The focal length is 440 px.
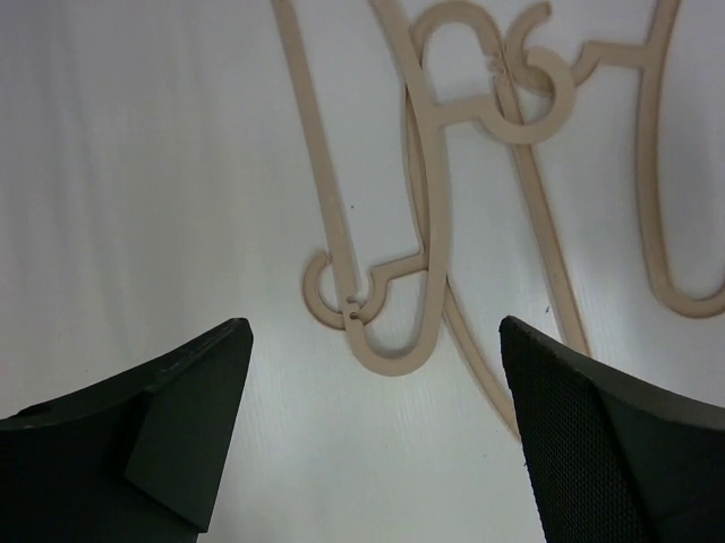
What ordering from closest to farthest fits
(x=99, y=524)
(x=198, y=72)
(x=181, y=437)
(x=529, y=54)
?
1. (x=99, y=524)
2. (x=181, y=437)
3. (x=529, y=54)
4. (x=198, y=72)

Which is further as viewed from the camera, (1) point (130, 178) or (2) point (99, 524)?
(1) point (130, 178)

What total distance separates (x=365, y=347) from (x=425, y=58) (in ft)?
0.851

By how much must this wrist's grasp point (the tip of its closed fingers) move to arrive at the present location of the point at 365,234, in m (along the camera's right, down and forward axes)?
(-0.004, -0.053, 0.249)

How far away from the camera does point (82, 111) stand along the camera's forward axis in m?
0.417

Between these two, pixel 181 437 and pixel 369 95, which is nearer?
pixel 181 437

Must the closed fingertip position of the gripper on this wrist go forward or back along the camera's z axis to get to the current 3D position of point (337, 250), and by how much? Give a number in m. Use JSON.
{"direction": "forward", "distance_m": 0.246}

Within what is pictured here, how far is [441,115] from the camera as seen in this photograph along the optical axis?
0.375m

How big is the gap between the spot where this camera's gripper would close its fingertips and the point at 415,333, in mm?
254

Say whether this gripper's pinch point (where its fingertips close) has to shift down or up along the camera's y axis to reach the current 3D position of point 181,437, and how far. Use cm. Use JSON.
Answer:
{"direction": "down", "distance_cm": 1.8}

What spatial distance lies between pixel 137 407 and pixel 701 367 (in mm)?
447

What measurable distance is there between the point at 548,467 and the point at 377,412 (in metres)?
0.309

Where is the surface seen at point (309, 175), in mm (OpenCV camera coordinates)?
(-53, -87, 399)

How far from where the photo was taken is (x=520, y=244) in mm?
386

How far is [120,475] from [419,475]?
0.374 metres

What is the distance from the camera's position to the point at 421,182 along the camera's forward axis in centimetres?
38.7

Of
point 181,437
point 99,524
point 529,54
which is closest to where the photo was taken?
point 99,524

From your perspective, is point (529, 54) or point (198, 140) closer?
point (529, 54)

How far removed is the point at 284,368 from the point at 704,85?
43.7cm

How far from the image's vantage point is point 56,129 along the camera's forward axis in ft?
1.379

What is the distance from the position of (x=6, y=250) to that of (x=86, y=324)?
0.109 m

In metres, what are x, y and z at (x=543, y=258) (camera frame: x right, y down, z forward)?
(0.152, -0.012, 0.384)

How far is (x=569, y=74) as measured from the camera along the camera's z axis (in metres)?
0.360

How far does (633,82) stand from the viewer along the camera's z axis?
14.61 inches

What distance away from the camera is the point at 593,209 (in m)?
0.379

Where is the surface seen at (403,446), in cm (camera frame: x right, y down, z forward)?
(3.3, 16.0, 40.5)

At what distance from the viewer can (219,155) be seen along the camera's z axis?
40.7cm
